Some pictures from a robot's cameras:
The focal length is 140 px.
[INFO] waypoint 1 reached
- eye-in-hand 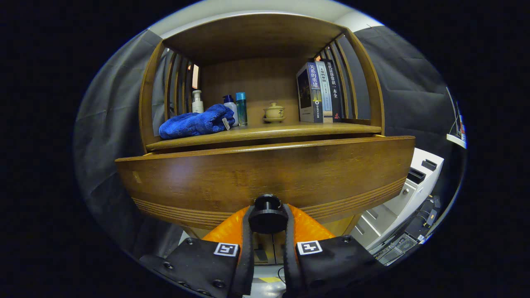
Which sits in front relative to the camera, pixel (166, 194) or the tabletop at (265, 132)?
Pretty sure it's pixel (166, 194).

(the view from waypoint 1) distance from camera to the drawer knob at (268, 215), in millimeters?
104 mm.

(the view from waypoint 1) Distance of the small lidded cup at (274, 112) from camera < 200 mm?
Nope

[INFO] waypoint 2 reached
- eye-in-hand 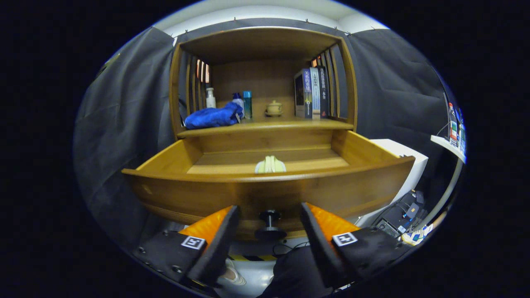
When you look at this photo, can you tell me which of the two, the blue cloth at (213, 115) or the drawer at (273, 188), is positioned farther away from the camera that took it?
The blue cloth, it's more distant.

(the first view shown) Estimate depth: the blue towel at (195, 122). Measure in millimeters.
261 mm or so.

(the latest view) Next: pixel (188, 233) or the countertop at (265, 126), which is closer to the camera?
Looks like pixel (188, 233).

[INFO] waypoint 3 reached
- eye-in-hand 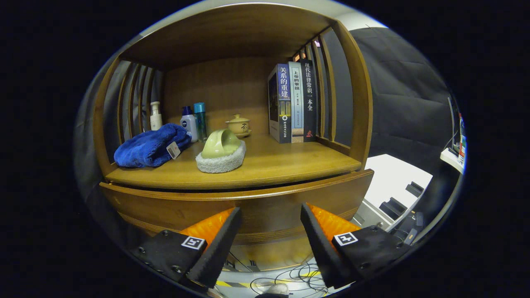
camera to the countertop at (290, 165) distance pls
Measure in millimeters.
Approximately 213 mm.

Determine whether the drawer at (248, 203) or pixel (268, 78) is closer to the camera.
The drawer at (248, 203), it seems.

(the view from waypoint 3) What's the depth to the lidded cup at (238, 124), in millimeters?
Estimated at 411 mm.

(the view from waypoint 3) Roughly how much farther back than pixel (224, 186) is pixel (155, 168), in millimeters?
32 mm behind.

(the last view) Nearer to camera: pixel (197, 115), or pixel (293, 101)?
Pixel (293, 101) is closer.

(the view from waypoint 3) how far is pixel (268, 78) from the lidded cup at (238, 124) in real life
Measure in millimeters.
Approximately 222 mm.

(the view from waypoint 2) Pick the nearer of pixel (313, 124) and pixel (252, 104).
That would be pixel (313, 124).

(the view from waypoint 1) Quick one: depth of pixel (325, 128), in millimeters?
Approximately 231 mm.

